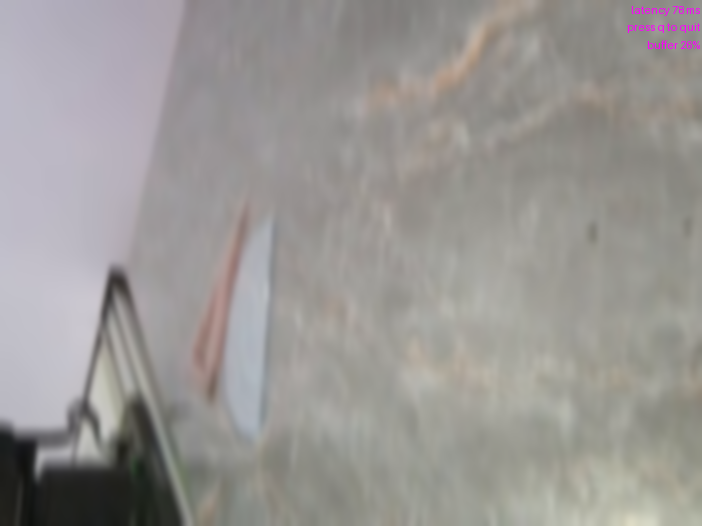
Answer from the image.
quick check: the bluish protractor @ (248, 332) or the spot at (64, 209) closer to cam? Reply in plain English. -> The bluish protractor @ (248, 332), by the look of it.
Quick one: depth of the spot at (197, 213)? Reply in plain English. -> I'd estimate 491mm.
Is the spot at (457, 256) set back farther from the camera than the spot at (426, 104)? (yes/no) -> no
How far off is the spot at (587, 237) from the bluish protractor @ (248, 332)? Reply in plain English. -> Close to 234mm.
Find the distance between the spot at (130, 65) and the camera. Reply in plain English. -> Approximately 667mm.
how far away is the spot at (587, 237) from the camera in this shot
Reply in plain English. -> The depth is 157mm.
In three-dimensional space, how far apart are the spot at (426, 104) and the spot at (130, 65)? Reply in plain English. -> roughly 503mm
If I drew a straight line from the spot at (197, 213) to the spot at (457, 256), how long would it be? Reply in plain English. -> Close to 320mm.
